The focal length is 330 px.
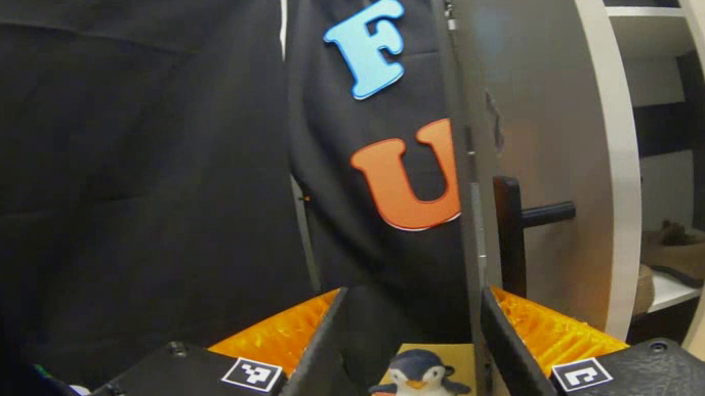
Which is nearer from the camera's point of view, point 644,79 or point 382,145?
point 644,79

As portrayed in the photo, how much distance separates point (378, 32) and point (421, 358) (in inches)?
36.16

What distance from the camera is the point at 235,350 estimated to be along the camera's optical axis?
0.094 m

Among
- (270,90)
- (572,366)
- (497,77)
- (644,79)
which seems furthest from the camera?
(270,90)

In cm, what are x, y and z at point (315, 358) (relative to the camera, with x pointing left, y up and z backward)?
(1.6, -6.1, -9.7)

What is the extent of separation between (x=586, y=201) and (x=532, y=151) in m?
0.059

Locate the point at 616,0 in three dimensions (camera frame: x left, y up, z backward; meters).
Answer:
(-0.514, 0.444, -0.379)

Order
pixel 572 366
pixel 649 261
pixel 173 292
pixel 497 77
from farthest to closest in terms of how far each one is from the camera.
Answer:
pixel 173 292, pixel 649 261, pixel 497 77, pixel 572 366

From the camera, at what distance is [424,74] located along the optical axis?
810 mm

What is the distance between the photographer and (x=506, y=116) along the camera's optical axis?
0.178 metres

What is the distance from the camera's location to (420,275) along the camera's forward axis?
89.6 cm

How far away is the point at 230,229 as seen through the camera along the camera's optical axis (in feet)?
2.424

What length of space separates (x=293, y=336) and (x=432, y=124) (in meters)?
0.799

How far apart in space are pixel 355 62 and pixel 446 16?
0.620m

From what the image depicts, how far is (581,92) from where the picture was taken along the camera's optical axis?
0.268 ft

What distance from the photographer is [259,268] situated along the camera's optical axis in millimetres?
803

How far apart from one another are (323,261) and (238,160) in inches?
16.35

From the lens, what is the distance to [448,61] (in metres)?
0.294

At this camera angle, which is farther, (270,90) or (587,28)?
(270,90)

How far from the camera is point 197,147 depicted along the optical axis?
66.5 centimetres

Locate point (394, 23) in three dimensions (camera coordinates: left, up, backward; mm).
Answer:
(-96, 560, -802)

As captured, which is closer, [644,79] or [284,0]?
[644,79]

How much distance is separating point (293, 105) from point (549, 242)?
855mm
